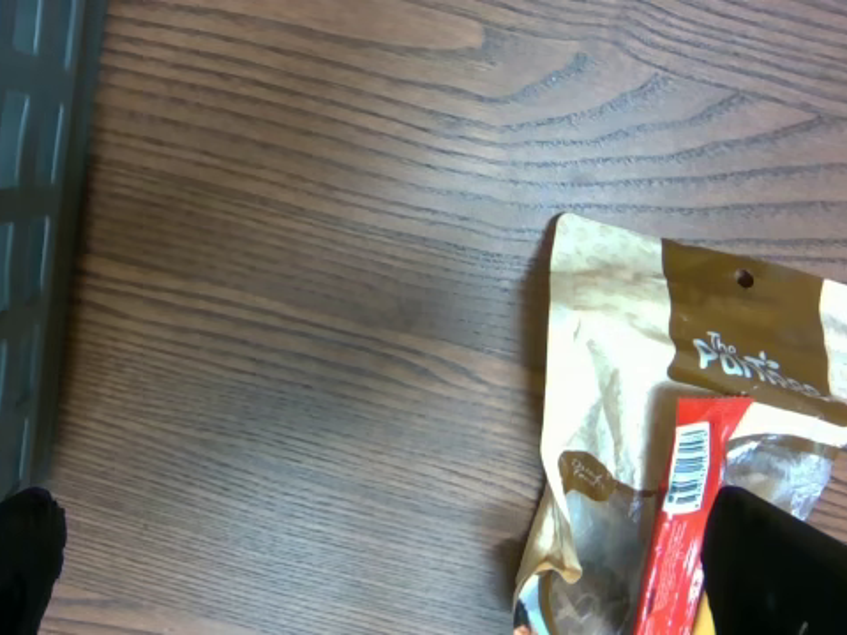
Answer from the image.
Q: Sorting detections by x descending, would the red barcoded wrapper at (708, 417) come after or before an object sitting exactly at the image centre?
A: Before
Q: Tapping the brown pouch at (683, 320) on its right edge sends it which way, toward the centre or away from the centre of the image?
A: Toward the centre
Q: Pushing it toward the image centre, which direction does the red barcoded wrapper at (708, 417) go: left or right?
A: Left
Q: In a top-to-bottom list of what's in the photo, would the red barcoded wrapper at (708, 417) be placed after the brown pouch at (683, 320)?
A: Yes
